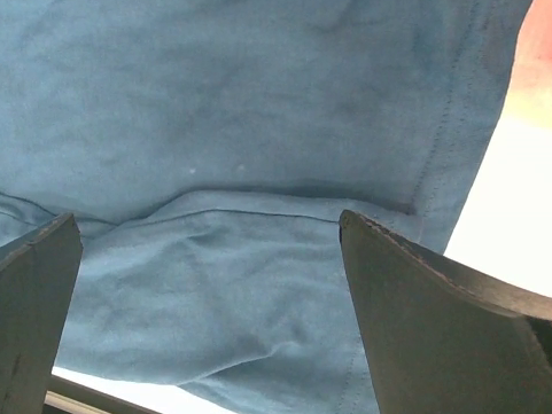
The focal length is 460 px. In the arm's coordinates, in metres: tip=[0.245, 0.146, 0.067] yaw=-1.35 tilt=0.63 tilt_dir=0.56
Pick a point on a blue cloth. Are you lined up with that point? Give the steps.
Blue cloth: pixel (202, 72)
Going straight down, the gripper lands at: (235, 171)
Gap right in the image: about -0.014 m
Gap up in the image: about 0.041 m
Image right, in the arm's axes = (cos(yaw), sin(yaw)) = (cos(-1.35), sin(-1.35)) = (0.219, -0.976)
Image up, in the arm's axes = (-sin(yaw), cos(yaw)) = (0.976, 0.219)
Move = gap right * image right + gap up * image up = -0.014 * (0.219, -0.976) + 0.041 * (0.976, 0.219) = (0.037, 0.023) m
New position = tip + move = (0.245, 0.146) + (0.037, 0.023) = (0.282, 0.169) m
Length of the move = sqrt(0.037^2 + 0.023^2) = 0.044 m
Lined up (within 0.02 m)? 0.044 >= 0.02, so no
